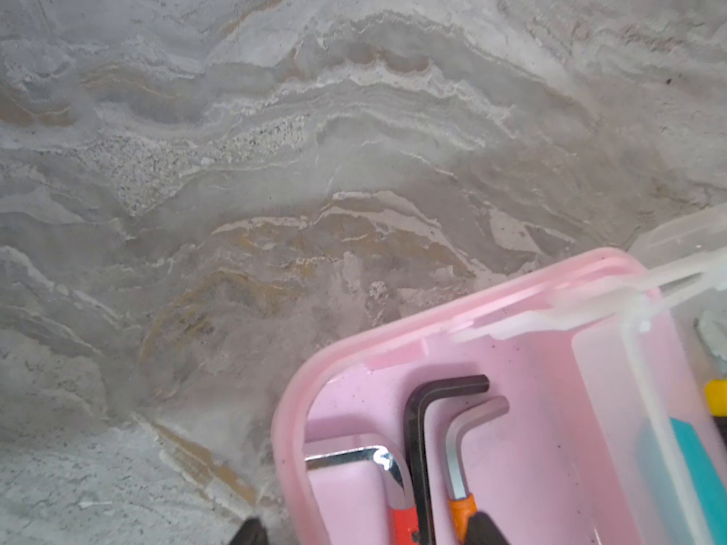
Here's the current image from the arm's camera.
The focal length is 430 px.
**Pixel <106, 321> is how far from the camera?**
around 163 mm

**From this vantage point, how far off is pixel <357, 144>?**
around 220 mm

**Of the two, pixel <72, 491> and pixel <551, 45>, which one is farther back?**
pixel <551, 45>

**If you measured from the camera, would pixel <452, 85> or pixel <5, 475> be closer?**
pixel <5, 475>

